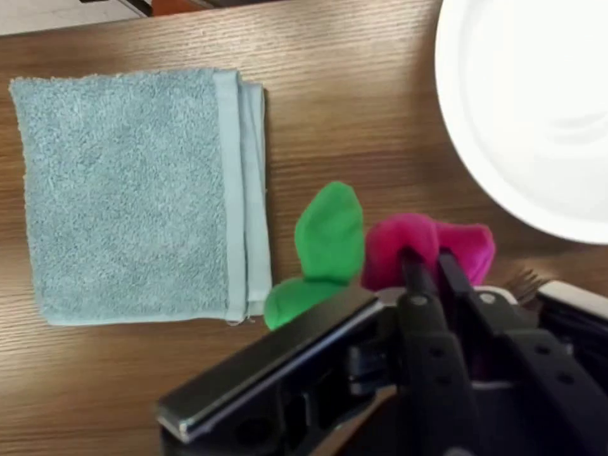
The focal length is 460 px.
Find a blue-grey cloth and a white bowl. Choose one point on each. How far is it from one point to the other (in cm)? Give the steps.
Blue-grey cloth: at (144, 140), depth ≈ 31.8 cm
White bowl: at (597, 89), depth ≈ 32.0 cm
Offset across the image ≈ 31.3 cm
Depth offset = 32.0 - 31.8 = 0.2 cm
Distance = sqrt(offset across the image^2 + depth offset^2) = sqrt(31.3^2 + 0.2^2) = 31.3 cm
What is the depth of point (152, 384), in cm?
36.4
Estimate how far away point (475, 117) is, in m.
0.296
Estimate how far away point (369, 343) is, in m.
0.112
